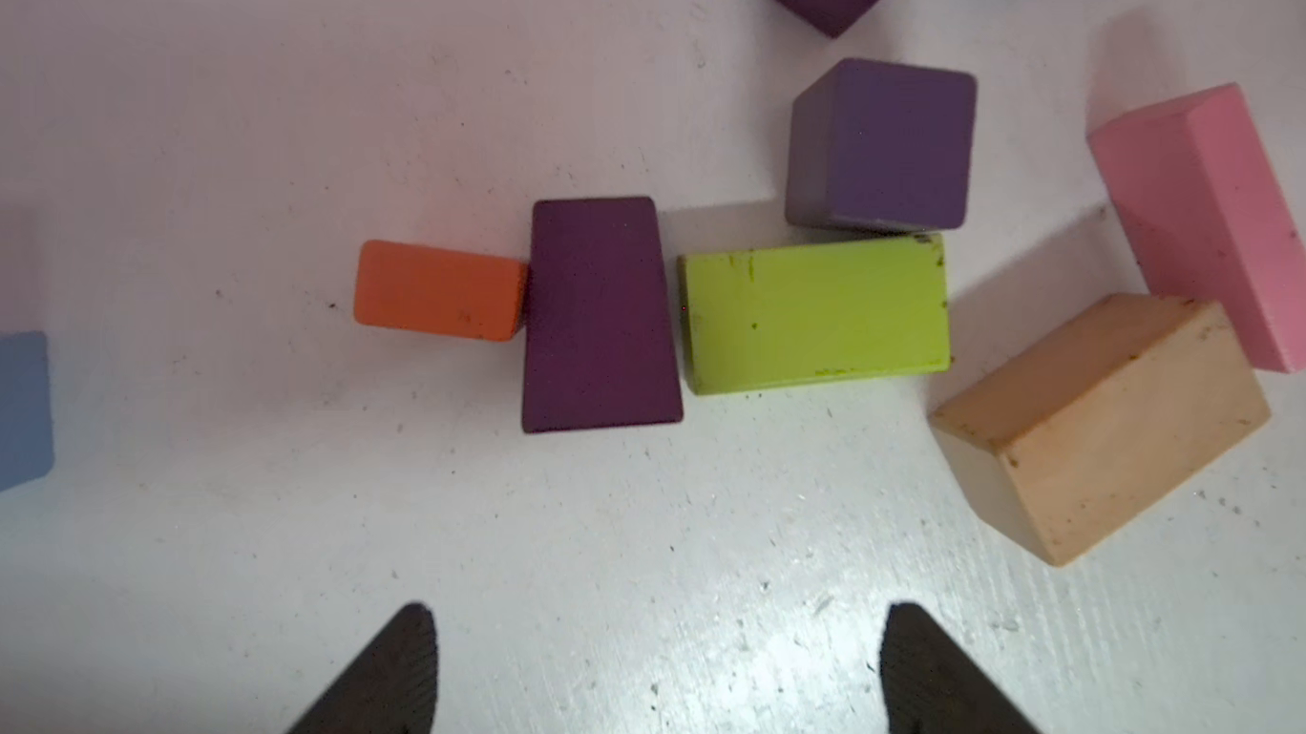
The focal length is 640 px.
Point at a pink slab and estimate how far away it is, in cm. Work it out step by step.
Location: (1186, 170)
Opposite edges: (1160, 104), (1266, 370)
Span in pixels = √((1266 − 1160)² + (370 − 104)²) = 286 px
Actual span ≈ 6.2 cm
Distance = focal length × actual span ÷ span in pixels = 640 × 6.2 ÷ 286 = 13.9 cm
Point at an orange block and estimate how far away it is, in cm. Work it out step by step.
Location: (422, 289)
Opposite edges: (357, 280), (522, 302)
Span in pixels = √((522 − 357)² + (302 − 280)²) = 166 px
Actual span ≈ 3.1 cm
Distance = focal length × actual span ÷ span in pixels = 640 × 3.1 ÷ 166 = 12.0 cm
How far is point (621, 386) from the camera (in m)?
0.117
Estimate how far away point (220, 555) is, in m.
0.146
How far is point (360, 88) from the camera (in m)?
0.147
